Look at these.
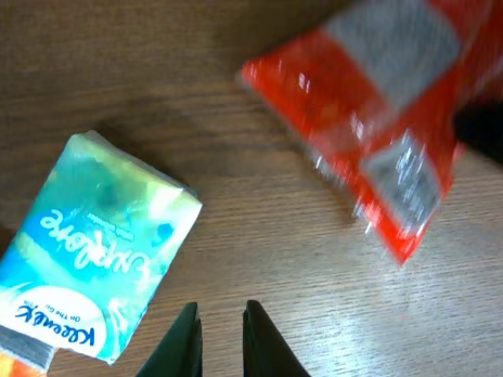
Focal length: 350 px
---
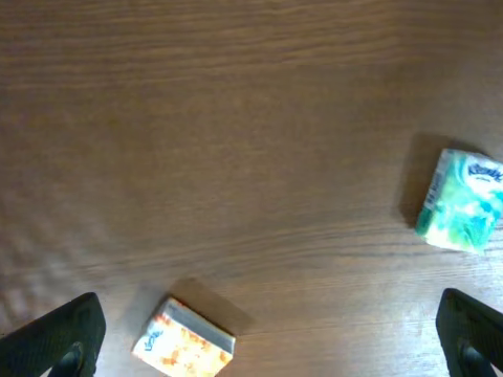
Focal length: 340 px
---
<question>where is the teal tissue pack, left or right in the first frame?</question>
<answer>Left.</answer>
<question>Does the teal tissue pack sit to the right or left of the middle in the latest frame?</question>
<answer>Right.</answer>
